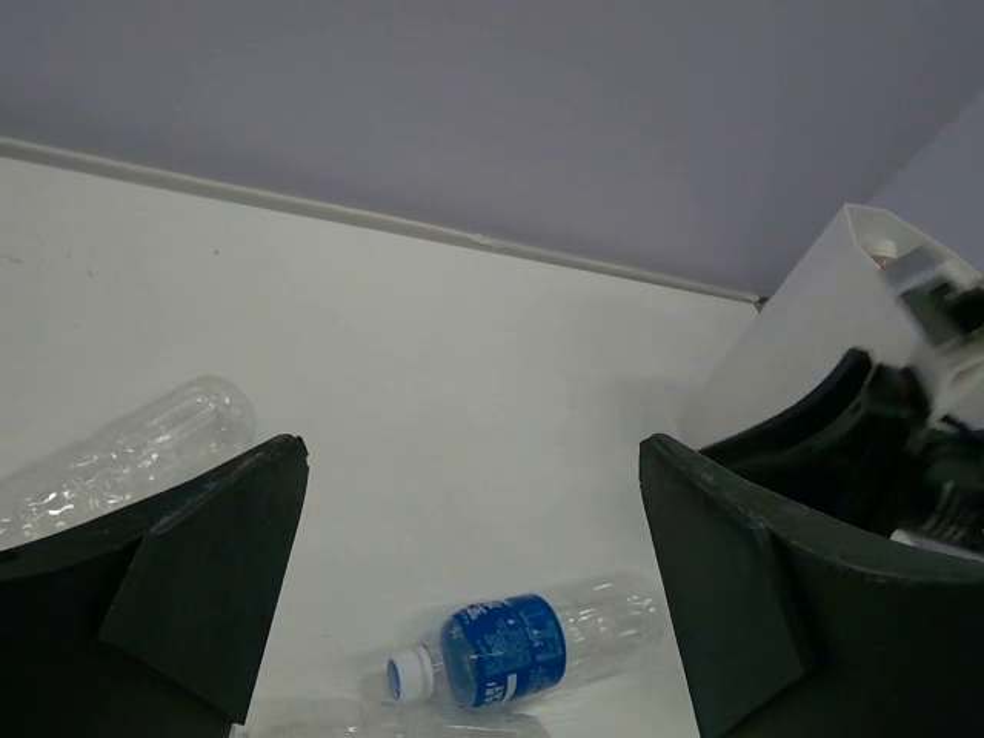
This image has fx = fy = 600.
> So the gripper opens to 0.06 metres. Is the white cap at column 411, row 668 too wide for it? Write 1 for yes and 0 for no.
0
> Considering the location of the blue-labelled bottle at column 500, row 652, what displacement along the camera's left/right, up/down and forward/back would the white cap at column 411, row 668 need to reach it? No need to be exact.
Right by 0.06 metres, up by 0.00 metres and forward by 0.01 metres
